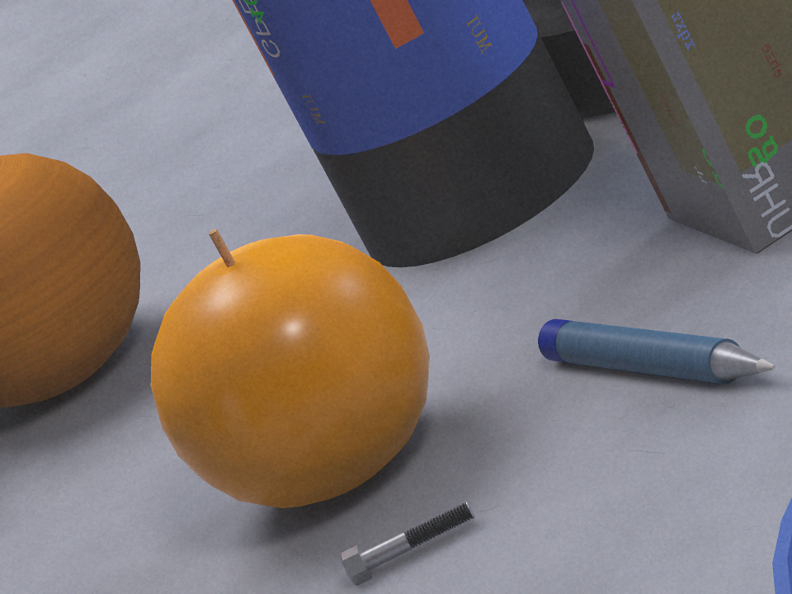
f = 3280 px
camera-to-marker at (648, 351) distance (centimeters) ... 82
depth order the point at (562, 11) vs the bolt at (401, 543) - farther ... point at (562, 11)
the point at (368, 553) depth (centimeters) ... 80
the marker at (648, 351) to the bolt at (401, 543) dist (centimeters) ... 8
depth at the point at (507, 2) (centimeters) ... 96
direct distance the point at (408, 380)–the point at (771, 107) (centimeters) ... 12
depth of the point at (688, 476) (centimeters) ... 77
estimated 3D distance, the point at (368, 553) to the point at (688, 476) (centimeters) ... 8
